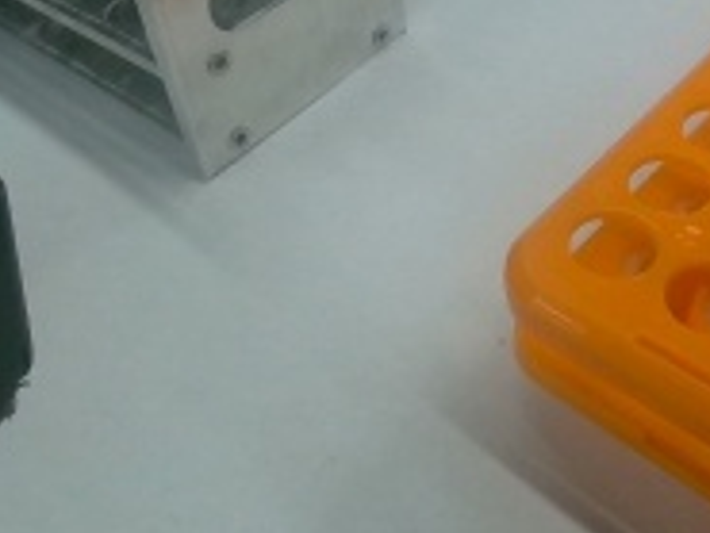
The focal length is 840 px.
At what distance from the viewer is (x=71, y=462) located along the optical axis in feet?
0.699

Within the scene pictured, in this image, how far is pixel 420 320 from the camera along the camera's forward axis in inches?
8.94

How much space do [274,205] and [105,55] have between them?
3.14 inches

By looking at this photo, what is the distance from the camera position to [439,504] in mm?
193

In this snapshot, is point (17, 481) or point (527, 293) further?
point (17, 481)

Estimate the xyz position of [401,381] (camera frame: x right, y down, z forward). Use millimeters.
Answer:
(12, 29, 215)

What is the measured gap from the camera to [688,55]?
0.283 m

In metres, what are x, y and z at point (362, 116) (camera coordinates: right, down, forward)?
(0.003, -0.052, 0.285)

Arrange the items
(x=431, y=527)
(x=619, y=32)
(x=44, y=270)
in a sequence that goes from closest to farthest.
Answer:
(x=431, y=527)
(x=44, y=270)
(x=619, y=32)

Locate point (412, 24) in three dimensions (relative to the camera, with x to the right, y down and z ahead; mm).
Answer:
(22, -94, 317)

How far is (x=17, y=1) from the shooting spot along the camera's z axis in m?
0.309

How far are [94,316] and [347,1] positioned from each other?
133 mm

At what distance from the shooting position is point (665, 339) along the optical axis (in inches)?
6.14

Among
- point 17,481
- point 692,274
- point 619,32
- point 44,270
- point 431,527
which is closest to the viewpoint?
point 692,274

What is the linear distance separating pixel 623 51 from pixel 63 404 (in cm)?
21.6

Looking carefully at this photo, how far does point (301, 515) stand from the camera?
0.196 meters

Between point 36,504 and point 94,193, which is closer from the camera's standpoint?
point 36,504

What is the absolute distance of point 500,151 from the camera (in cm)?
26.5

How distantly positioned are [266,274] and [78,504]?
0.260 feet

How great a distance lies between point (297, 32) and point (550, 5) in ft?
0.348

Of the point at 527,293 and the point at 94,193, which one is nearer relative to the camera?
the point at 527,293

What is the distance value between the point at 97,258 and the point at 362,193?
0.275 feet

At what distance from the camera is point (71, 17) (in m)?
0.274
